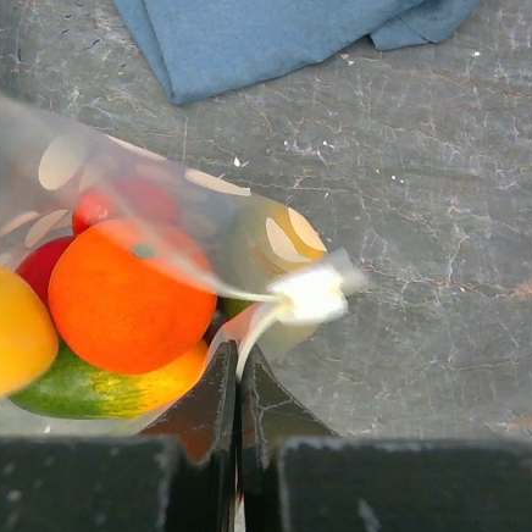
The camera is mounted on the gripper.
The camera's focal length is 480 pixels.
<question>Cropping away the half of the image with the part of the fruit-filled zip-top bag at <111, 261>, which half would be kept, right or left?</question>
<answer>right</answer>
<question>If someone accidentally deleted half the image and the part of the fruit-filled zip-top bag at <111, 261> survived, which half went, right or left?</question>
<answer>right</answer>
